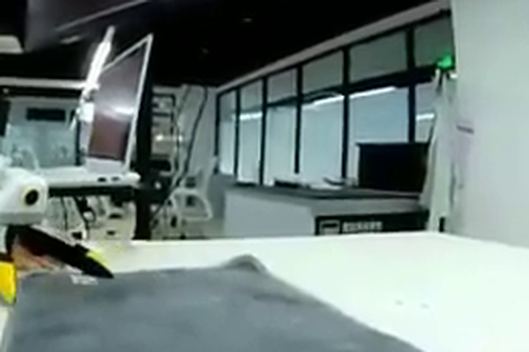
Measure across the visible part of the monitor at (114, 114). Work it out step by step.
True size ≈ 23.3 cm
Edges: (106, 162), (127, 50)
Apparent size = √((127 - 106)² + (162 - 50)²) = 114 px
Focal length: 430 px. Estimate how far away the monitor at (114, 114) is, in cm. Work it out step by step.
Depth = focal length · true size / apparent size = 430 · 23.3 / 114 = 87.9 cm
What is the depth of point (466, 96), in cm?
243.6
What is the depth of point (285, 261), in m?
0.71
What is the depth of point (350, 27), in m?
4.46
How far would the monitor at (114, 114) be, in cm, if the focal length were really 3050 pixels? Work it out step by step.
Depth = focal length · true size / apparent size = 3050 · 23.3 / 114 = 623.4 cm
